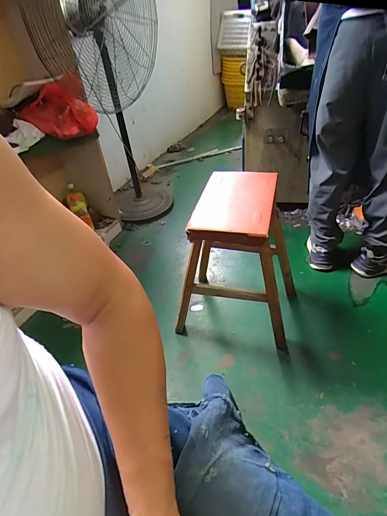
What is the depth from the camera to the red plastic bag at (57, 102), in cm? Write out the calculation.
Edges: (16, 114), (97, 114)
Actual size across the view ~ 33.3 cm
Size in pixels = 97 - 16 = 81 px
Focal length ~ 310 px
Distance from the camera = focal length * actual size / size in pixels = 310 * 33.3 / 81 = 127.4 cm
